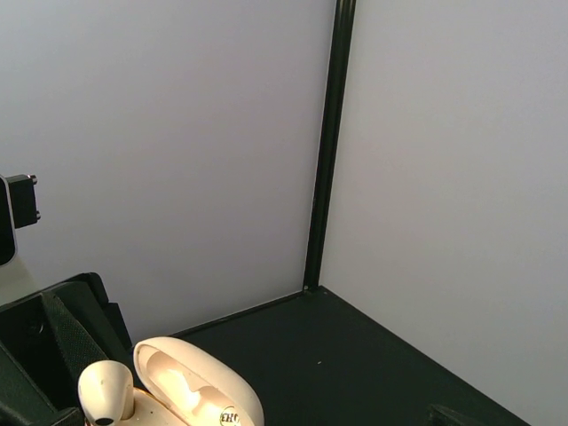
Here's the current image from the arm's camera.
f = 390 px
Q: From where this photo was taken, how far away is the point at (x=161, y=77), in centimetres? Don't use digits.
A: sixty-two centimetres
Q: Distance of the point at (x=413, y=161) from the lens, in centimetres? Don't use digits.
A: seventy-three centimetres
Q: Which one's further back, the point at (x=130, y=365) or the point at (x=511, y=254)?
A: the point at (x=511, y=254)
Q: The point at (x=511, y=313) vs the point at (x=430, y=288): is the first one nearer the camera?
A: yes
